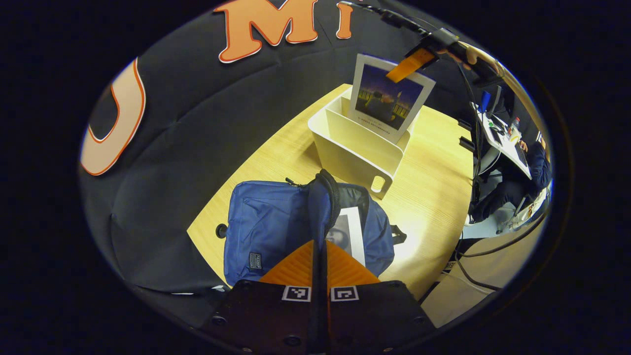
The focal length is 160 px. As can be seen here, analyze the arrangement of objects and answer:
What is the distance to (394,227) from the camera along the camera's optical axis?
36.7cm

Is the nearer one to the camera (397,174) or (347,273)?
(347,273)

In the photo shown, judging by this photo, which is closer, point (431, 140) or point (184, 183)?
point (184, 183)

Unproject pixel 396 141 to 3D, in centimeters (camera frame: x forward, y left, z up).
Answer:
(36.1, -21.3, 11.5)

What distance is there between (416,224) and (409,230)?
0.031 metres

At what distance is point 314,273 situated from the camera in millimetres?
91

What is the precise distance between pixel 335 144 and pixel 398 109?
17.1cm

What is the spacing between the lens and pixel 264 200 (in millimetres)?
348

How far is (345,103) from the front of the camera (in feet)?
1.347

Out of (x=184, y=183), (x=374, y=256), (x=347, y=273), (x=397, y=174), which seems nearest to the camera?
(x=347, y=273)

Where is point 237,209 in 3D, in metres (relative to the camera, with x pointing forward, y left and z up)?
(0.341, 0.184, -0.080)

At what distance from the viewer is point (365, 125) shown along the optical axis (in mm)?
381

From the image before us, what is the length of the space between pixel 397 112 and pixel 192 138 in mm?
494

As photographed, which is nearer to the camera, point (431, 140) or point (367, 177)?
point (367, 177)

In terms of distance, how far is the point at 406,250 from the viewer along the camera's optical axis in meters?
0.333

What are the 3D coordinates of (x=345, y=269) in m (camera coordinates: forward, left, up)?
(0.094, -0.022, -0.071)

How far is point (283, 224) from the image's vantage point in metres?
0.330

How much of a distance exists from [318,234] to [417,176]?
44.9 cm

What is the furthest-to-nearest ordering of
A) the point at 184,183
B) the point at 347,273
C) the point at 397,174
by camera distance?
the point at 397,174 > the point at 184,183 > the point at 347,273

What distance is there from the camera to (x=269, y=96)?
440mm

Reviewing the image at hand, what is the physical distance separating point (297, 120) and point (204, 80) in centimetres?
47.2

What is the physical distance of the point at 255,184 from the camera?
36.5 centimetres

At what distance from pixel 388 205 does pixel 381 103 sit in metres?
0.307
